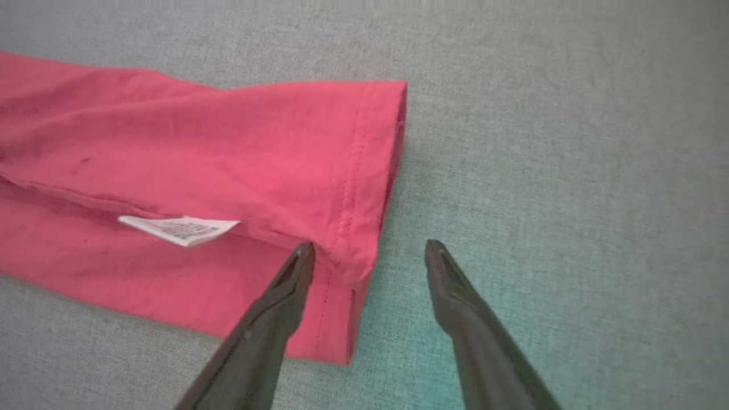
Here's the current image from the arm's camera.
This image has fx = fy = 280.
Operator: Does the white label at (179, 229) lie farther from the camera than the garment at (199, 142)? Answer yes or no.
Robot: No
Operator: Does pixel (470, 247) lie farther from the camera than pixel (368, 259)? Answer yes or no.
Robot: Yes
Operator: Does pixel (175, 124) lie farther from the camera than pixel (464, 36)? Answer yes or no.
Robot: No
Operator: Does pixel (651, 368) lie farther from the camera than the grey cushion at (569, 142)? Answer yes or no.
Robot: No
